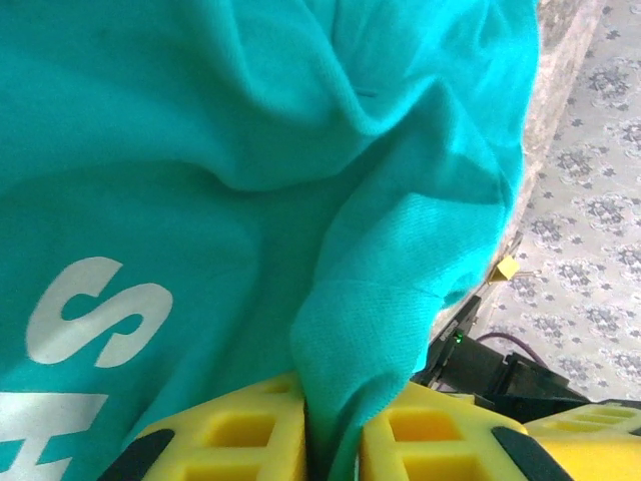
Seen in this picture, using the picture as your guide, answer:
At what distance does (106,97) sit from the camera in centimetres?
7.1

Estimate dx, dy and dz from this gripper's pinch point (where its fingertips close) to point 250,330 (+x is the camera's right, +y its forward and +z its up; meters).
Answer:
(-0.023, 0.023, 0.009)

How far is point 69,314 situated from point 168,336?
28 mm

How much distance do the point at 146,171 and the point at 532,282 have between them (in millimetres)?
730

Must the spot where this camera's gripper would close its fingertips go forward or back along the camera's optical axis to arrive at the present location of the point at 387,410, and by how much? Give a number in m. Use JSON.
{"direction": "back", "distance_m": 0.024}

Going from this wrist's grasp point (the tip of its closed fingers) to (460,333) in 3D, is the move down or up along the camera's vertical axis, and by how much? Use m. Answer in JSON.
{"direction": "down", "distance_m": 0.073}

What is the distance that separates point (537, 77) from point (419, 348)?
1.172ft

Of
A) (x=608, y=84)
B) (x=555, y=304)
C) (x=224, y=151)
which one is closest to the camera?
(x=224, y=151)

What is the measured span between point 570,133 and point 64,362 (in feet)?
2.22

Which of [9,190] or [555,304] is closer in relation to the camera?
[9,190]

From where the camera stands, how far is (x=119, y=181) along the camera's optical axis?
8.2cm

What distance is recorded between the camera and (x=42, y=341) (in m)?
0.09

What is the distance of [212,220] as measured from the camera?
0.329 ft

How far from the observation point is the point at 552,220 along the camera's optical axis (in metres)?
0.64

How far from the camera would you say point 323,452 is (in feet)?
0.23

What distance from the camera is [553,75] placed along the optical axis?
0.39 meters

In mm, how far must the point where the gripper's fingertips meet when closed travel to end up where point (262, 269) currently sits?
38

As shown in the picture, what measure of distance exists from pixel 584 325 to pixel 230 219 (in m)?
0.73

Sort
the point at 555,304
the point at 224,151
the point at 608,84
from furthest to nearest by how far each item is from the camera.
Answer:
the point at 555,304 > the point at 608,84 > the point at 224,151

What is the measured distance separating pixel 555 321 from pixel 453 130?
712 mm

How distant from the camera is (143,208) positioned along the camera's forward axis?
8.9cm

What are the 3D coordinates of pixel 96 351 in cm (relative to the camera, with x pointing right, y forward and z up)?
(-5.8, 9.9, -2.8)

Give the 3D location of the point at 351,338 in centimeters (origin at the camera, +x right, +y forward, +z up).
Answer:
(0.4, 6.8, -1.7)

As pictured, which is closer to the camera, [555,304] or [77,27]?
[77,27]

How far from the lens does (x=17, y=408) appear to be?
8.9cm

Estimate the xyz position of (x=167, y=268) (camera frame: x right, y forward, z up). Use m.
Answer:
(-0.041, 0.101, -0.007)

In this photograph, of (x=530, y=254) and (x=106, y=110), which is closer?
(x=106, y=110)
